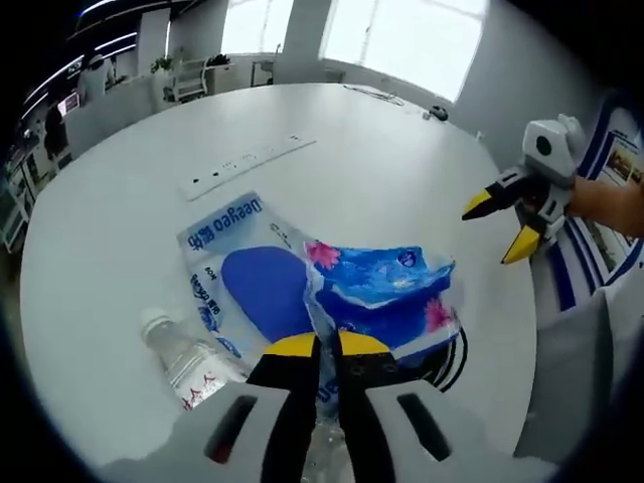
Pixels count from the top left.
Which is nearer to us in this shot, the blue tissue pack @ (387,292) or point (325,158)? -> blue tissue pack @ (387,292)
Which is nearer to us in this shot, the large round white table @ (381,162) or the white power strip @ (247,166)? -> white power strip
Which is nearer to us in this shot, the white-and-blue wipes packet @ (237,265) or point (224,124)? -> white-and-blue wipes packet @ (237,265)
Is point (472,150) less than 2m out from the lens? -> Yes
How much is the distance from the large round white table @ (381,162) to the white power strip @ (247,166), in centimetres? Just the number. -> 26.9
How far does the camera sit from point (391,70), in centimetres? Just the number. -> 172.4
